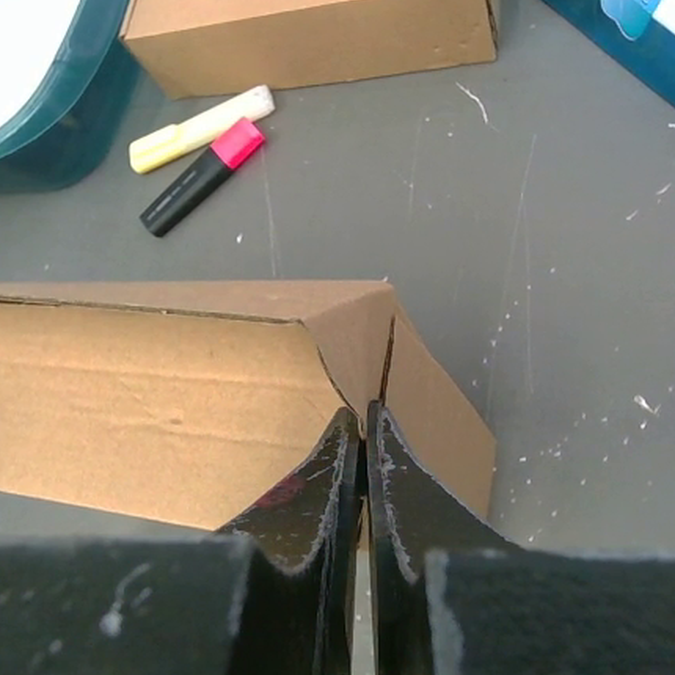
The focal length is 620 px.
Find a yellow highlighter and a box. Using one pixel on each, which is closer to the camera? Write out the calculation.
Yellow highlighter: pixel (173, 142), depth ~ 45.1 cm
Box: pixel (226, 24), depth ~ 40.7 cm
Comparison: 40.7 < 45.1
Answer: box
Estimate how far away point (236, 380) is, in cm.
16.7
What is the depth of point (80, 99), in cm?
44.9
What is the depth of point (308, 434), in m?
0.156
